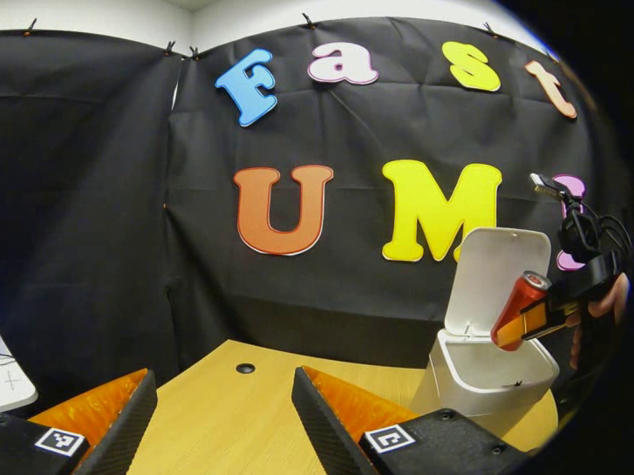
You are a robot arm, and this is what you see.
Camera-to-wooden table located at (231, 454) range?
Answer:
In this image, the depth of the wooden table located at (231, 454) is roughly 14.0 in.
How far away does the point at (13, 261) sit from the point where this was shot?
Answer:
The estimated depth of the point at (13, 261) from the camera is 15.3 in.
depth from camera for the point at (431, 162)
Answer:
The camera sees the point at (431, 162) at a depth of 28.3 in.
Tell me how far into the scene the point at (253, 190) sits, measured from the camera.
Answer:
The camera depth at the point at (253, 190) is 32.2 in.
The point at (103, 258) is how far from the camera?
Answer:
The distance between the lens and the point at (103, 258) is 25.3 in.
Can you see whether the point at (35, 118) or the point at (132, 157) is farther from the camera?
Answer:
Out of the point at (35, 118) and the point at (132, 157), the one further from the camera is the point at (132, 157).
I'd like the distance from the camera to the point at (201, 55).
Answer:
The camera is separated from the point at (201, 55) by 31.7 in.
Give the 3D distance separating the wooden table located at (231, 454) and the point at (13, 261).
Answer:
The straight-line distance between the wooden table located at (231, 454) and the point at (13, 261) is 29.6 in.
